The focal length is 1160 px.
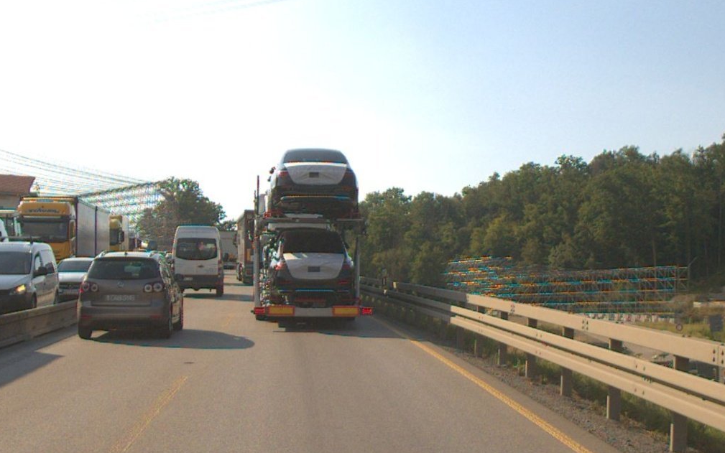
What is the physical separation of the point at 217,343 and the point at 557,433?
10.8 m

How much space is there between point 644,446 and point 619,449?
477mm

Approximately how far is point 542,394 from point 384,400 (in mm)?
2063

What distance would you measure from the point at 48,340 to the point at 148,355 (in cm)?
360

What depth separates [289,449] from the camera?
29.5 feet

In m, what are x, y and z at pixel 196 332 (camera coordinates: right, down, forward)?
(-3.30, 2.01, 22.94)

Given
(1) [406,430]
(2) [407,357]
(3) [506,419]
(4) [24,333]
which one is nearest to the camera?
(1) [406,430]

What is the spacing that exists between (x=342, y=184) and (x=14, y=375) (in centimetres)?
1036

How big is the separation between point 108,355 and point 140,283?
3.31 m

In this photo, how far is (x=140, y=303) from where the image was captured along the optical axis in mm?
20503

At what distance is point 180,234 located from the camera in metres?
44.0

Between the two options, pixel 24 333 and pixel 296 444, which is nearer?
pixel 296 444

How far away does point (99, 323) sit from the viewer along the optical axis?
67.2 feet

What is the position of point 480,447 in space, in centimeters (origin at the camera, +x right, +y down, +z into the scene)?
(94, 168, 926)

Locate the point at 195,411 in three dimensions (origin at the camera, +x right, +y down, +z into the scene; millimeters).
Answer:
(-1623, 1708, 11193)

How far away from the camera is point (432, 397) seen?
12594 millimetres

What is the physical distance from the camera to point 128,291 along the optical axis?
2055 centimetres

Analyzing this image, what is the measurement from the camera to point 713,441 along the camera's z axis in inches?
410

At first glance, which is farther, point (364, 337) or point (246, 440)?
point (364, 337)

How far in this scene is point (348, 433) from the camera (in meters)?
9.87

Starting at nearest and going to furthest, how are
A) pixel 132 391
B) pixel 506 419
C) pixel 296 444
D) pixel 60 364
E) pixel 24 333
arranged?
pixel 296 444 → pixel 506 419 → pixel 132 391 → pixel 60 364 → pixel 24 333

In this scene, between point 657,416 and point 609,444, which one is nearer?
point 609,444

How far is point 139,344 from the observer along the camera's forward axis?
20206 millimetres
